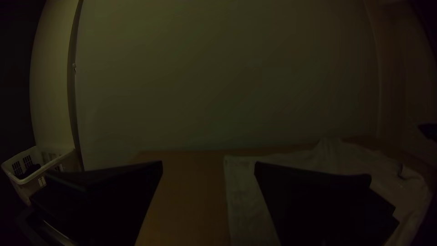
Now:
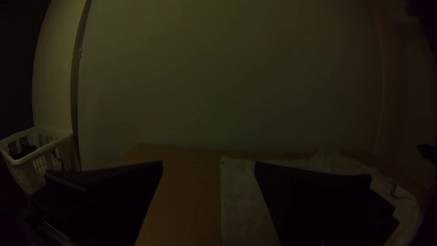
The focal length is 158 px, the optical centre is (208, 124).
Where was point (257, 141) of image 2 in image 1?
[259, 137]
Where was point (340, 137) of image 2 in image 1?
[341, 124]
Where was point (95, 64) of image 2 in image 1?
[90, 77]
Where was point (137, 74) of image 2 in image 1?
[132, 81]
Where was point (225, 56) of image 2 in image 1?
[218, 55]
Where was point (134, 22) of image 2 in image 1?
[125, 31]
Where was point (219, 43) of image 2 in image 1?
[210, 43]
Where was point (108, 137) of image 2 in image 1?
[110, 147]
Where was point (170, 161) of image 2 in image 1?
[173, 165]
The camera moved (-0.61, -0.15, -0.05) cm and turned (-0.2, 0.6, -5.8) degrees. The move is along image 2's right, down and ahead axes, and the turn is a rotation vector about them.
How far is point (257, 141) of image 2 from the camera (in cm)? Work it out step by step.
Same point in image 1: (259, 137)
Lens distortion: small
With the camera's turn undone = (259, 137) rotated by (0.2, -0.6, 5.8) degrees = (256, 141)
Parallax in x = 256 - 257 = -1 px, too small to triangulate
Estimated depth ≈ 59.0 cm
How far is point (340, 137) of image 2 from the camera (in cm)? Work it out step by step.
Same point in image 1: (341, 124)
Lens distortion: too large to triangulate
Estimated depth ≈ 60.2 cm
